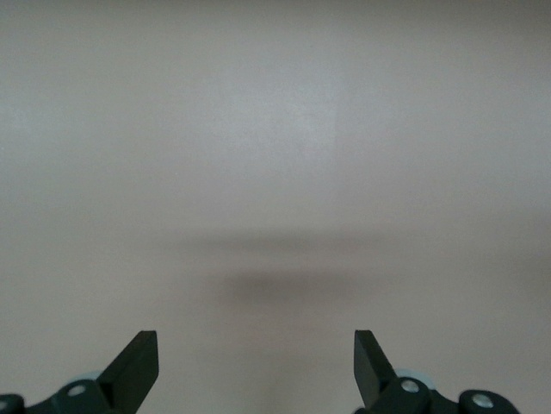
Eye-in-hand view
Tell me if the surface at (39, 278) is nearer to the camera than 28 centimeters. No
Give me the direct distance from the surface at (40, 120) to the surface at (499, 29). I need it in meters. 0.726 meters
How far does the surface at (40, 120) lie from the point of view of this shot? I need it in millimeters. 535 millimeters
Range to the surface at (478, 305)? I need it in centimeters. 56.3 centimeters
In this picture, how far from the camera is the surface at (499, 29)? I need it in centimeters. 49.3 centimeters
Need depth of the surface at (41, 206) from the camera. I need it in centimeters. 55.9 centimeters
